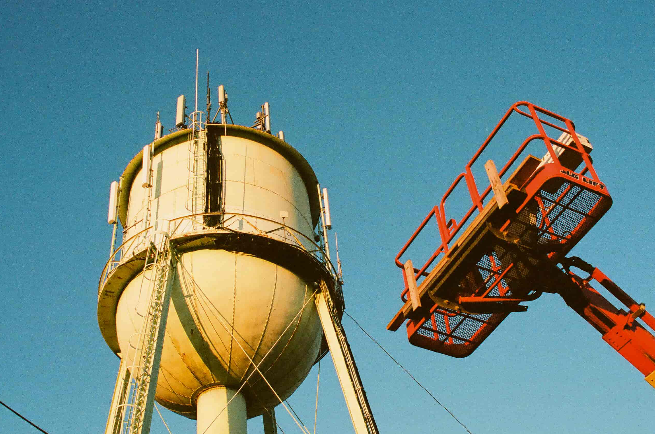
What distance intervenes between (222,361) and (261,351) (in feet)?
2.47

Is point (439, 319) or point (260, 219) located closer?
point (439, 319)

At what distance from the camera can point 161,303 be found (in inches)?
470

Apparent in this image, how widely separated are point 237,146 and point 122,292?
3.93 metres

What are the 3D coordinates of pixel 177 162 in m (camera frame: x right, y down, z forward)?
(-3.22, -1.18, 14.80)

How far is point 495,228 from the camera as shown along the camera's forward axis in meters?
10.1

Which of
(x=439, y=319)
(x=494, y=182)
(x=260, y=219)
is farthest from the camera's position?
(x=260, y=219)

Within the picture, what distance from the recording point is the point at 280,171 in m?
15.3

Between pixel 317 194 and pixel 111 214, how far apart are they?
4815 mm

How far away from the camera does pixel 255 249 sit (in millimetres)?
13314

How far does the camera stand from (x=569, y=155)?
34.2 feet

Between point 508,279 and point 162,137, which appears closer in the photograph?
point 508,279

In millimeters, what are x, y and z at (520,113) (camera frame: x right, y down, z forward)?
(2996, -1600, 10811)

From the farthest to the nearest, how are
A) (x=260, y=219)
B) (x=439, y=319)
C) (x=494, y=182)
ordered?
(x=260, y=219), (x=439, y=319), (x=494, y=182)

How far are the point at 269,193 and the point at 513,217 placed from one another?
6.04 metres

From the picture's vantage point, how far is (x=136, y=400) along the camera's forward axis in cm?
1088

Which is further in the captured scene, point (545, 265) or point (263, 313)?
point (263, 313)

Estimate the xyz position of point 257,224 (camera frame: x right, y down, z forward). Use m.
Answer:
(-1.39, 0.14, 13.71)

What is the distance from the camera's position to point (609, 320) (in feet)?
34.2

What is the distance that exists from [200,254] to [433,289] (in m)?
4.63

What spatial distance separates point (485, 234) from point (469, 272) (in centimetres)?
93

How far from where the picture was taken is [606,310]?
1041 cm

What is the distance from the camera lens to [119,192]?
15.5 m
